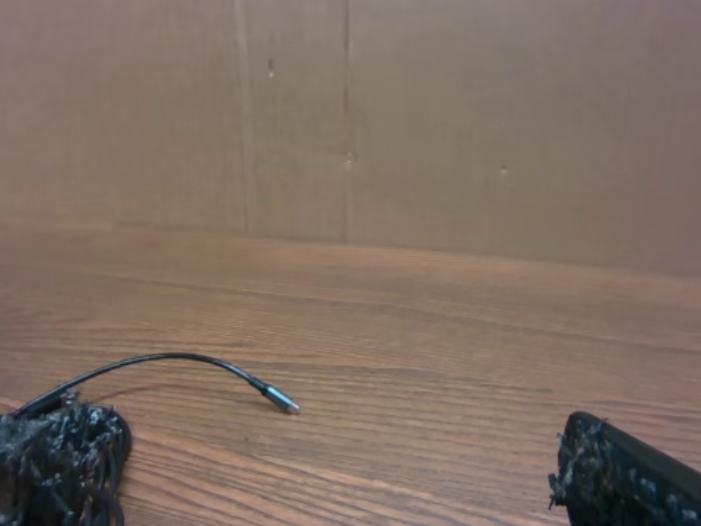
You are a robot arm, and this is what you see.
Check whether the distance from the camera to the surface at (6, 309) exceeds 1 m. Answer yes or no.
no
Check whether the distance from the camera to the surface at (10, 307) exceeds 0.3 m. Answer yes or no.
yes
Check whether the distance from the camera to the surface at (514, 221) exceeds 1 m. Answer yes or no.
no
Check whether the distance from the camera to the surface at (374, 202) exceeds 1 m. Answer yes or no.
no
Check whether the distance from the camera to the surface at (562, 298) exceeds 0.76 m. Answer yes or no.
no
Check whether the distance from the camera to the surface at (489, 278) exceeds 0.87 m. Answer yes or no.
no
